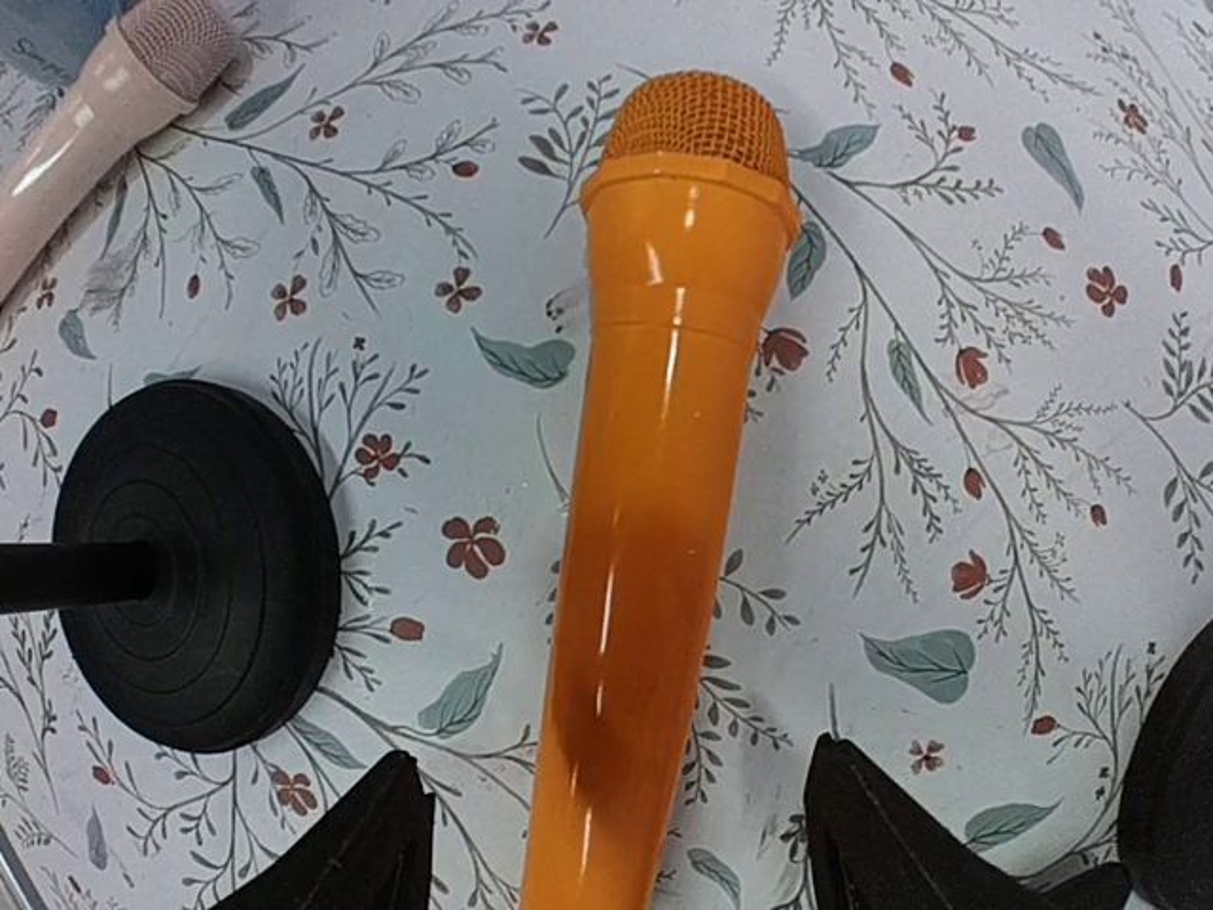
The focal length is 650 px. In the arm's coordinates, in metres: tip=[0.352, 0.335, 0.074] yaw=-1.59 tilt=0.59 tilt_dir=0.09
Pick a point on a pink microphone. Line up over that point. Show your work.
Pink microphone: pixel (154, 65)
Where the gripper would land: (627, 728)
Offset right in the image ≈ -0.151 m
Offset up in the image ≈ 0.190 m
Image right, in the arm's axes = (cos(yaw), sin(yaw)) = (cos(-1.59), sin(-1.59)) = (-0.019, -1.000)
Image up, in the arm's axes = (-sin(yaw), cos(yaw)) = (1.000, -0.019)
Move = offset right × image right + offset up × image up = -0.151 × (-0.019, -1.000) + 0.190 × (1.000, -0.019) = (0.193, 0.147) m
Target = tip + move = (0.352, 0.335) + (0.193, 0.147) = (0.545, 0.482) m
Length of the move = √(0.193² + 0.147²) = 0.243 m
Lined up already (within 0.02 m)? 0.243 ≥ 0.02, so no
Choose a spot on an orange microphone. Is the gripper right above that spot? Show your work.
Orange microphone: pixel (688, 207)
Where the gripper would land: (627, 728)
Offset right in the image ≈ 0.015 m
Offset up in the image ≈ 0.101 m
Image right, in the arm's axes = (cos(yaw), sin(yaw)) = (cos(-1.59), sin(-1.59)) = (-0.019, -1.000)
Image up, in the arm's axes = (-sin(yaw), cos(yaw)) = (1.000, -0.019)
Move = offset right × image right + offset up × image up = 0.015 × (-0.019, -1.000) + 0.101 × (1.000, -0.019) = (0.101, -0.017) m
Target = tip + move = (0.352, 0.335) + (0.101, -0.017) = (0.453, 0.318) m
Length of the move = √(0.101² + (-0.017)²) = 0.102 m
Lined up (within 0.02 m)? 0.102 ≥ 0.02, so no
